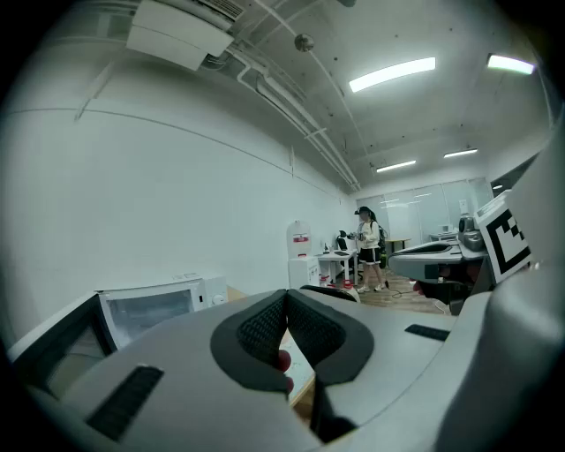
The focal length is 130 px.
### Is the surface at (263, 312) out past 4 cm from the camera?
Yes

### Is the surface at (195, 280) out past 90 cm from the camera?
No

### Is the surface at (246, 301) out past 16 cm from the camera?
No

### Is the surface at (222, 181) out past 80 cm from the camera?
Yes

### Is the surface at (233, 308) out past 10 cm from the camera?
No

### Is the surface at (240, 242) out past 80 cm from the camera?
Yes

